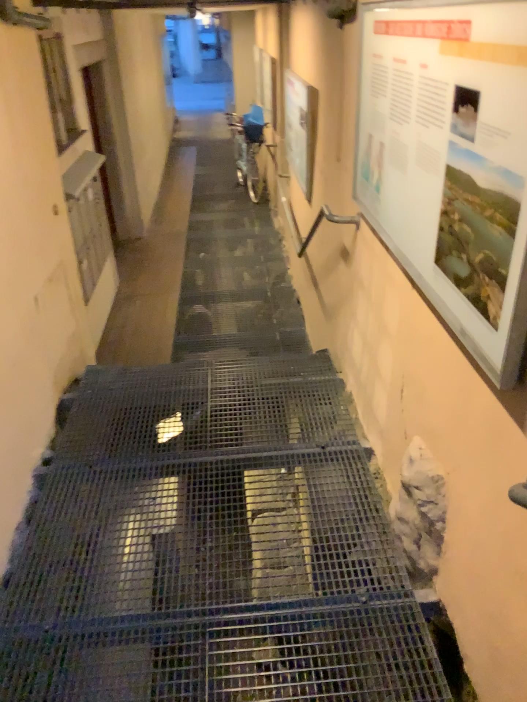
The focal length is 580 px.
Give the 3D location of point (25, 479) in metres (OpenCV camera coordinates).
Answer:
(-1.15, 0.66, 2.80)

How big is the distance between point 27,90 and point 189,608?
105 inches

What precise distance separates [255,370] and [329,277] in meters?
0.90

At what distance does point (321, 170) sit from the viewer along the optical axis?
4395 millimetres

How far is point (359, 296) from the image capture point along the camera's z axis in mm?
3205

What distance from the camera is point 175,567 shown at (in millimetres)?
2393

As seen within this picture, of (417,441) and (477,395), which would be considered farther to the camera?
(417,441)

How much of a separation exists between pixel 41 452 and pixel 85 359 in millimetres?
1175

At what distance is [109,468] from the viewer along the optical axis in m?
2.94

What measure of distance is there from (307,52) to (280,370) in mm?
2541

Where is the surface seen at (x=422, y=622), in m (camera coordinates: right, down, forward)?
(0.60, 1.05, 2.17)

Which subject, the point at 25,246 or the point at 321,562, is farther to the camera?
the point at 25,246

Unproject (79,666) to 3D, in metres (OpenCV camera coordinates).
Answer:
(-0.65, 1.15, 2.06)

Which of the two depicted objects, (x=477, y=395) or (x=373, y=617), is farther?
(x=373, y=617)

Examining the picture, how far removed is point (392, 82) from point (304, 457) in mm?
1775

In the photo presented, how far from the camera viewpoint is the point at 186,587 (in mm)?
2314

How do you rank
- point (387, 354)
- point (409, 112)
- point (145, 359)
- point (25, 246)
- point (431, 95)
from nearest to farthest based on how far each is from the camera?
point (431, 95) → point (409, 112) → point (387, 354) → point (25, 246) → point (145, 359)

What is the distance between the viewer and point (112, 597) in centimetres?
228

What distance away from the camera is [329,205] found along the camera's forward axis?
427 cm

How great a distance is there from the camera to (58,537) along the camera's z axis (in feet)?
8.34

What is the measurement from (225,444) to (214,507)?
44 centimetres

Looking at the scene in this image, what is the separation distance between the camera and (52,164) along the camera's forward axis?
11.3 ft

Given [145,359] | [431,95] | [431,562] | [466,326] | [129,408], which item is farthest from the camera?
[145,359]
